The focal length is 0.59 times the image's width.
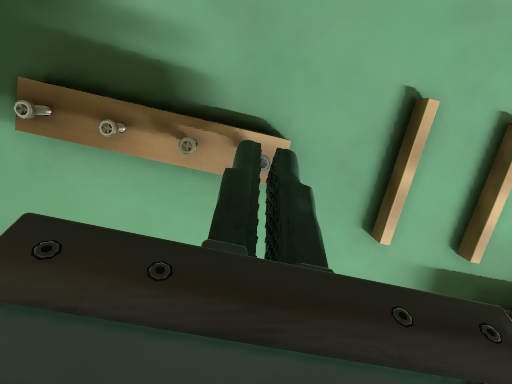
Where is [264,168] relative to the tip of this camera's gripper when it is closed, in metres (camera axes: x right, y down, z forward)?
(0.001, 0.002, 0.018)

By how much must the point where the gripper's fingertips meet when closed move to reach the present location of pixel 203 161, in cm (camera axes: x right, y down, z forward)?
(-3.6, -0.4, 3.5)

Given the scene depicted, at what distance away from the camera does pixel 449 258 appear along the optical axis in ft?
0.769

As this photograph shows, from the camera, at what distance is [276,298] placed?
60mm

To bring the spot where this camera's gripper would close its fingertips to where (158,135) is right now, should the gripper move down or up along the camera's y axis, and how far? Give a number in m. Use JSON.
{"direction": "up", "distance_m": 0.019}

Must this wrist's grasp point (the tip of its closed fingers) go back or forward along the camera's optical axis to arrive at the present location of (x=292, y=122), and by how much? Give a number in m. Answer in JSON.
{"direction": "forward", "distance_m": 0.052}

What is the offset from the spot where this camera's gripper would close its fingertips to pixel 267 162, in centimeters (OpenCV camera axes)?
(0.2, -0.2, 1.7)

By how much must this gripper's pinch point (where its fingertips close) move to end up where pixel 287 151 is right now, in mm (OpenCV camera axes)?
(11, -4, -9)

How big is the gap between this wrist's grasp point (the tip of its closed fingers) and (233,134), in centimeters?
4.2

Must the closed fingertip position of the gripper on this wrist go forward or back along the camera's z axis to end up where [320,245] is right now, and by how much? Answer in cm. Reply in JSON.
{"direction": "back", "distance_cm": 5.6}

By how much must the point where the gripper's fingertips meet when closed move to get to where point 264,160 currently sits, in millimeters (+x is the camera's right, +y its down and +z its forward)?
(1, -3, 18)

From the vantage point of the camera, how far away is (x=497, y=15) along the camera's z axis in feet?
0.642

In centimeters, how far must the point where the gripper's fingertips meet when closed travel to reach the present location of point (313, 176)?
7.1

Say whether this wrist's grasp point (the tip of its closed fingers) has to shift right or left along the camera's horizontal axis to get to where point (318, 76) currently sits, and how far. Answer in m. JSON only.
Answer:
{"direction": "right", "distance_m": 0.036}

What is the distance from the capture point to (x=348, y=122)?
206 millimetres

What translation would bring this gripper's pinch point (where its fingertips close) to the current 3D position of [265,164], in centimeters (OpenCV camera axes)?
(0.1, -0.1, 2.0)

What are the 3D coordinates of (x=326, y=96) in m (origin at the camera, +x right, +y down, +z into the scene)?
(0.046, -0.063, 0.201)
